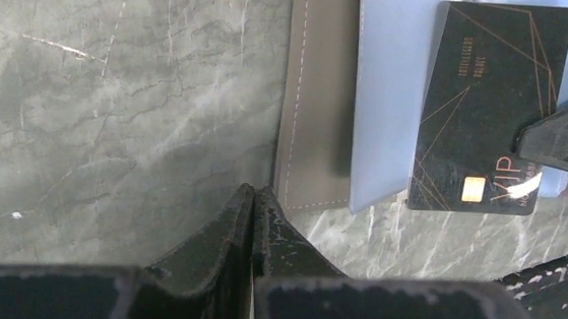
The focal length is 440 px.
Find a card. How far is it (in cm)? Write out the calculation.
Location: (504, 41)
Opposite edges: (469, 212), (510, 5)
Span in the image = √((510 − 469)² + (212 − 5)²) = 211 px
True span ≈ 8.4 cm
Depth = focal length × true span / span in the image = 440 × 8.4 / 211 = 17.5 cm
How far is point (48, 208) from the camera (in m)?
0.132
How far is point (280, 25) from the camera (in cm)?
14.5
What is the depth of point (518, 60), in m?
0.168
